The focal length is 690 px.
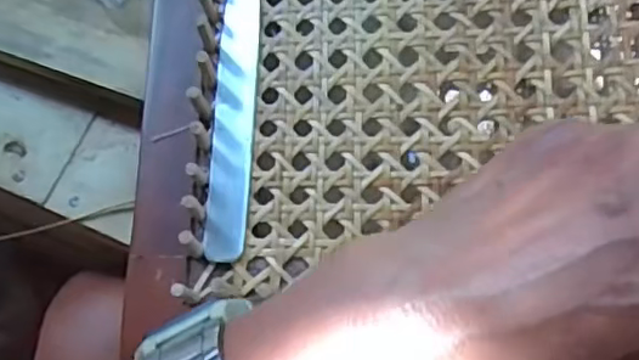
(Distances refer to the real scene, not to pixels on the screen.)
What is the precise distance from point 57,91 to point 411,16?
7.30 inches

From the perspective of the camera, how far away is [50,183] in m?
0.349

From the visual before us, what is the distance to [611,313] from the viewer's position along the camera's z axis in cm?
17.5

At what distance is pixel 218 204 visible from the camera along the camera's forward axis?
27.7cm

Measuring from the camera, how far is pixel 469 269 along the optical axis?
0.568 ft

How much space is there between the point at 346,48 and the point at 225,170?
0.073m

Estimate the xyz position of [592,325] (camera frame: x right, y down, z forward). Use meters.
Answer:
(0.069, 0.037, 0.174)

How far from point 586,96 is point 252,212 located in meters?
0.140

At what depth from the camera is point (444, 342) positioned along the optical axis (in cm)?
16.7

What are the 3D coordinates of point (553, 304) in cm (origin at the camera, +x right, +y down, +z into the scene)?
(5.9, 3.1, 17.2)

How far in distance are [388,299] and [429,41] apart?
151mm

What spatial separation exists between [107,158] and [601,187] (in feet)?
0.824

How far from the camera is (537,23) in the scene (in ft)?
0.956

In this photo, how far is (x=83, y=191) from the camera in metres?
0.347

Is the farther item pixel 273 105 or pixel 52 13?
pixel 52 13

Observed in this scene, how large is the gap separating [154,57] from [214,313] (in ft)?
0.485

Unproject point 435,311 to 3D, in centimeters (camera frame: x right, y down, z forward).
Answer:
(2.9, 3.3, 16.9)

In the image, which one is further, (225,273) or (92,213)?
(92,213)

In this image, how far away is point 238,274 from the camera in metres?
0.267

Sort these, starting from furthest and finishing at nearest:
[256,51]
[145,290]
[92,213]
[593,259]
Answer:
[92,213], [256,51], [145,290], [593,259]

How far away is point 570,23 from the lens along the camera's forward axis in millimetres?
290

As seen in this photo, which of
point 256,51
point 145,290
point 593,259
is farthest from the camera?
point 256,51

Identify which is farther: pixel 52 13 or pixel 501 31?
pixel 52 13
